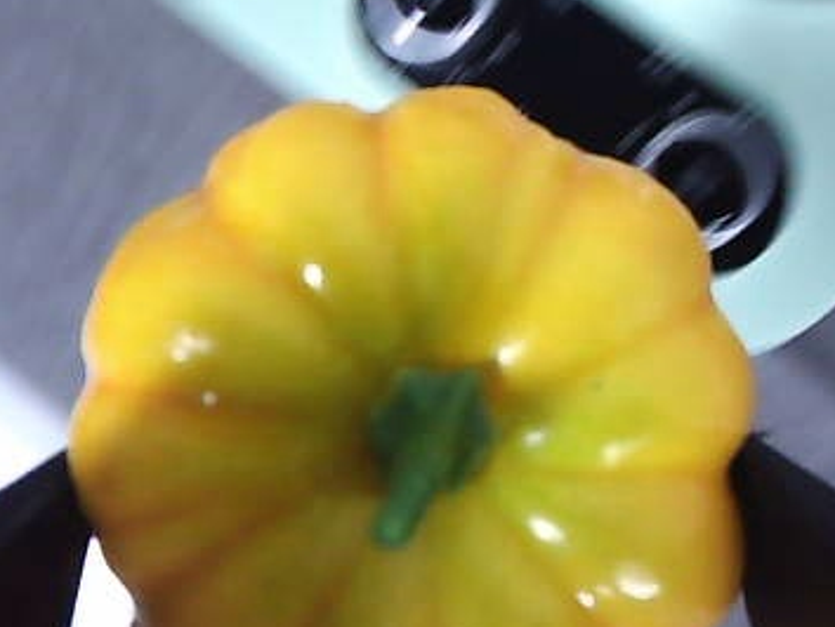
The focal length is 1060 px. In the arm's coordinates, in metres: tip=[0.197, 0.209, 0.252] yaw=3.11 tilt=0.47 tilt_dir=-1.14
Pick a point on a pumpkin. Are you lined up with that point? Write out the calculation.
Pumpkin: at (411, 427)
Spot straight below the gripper: (416, 477)
Gap right in the picture ≈ 0.004 m
Gap up in the picture ≈ 0.009 m
Picture right, in the arm's axes = (cos(yaw), sin(yaw)) = (cos(3.11), sin(3.11)) = (-1.000, 0.032)
Picture up, in the arm's axes = (-sin(yaw), cos(yaw)) = (-0.032, -1.000)
Move = gap right × picture right + gap up × picture up = 0.004 × (-1.000, 0.032) + 0.009 × (-0.032, -1.000) = (-0.004, -0.009) m
Target = tip + move = (0.197, 0.209) + (-0.004, -0.009) = (0.193, 0.200) m
Length of the move = √((-0.004)² + (-0.009)²) = 0.010 m
Lined up (within 0.02 m)? 0.010 < 0.02, so yes
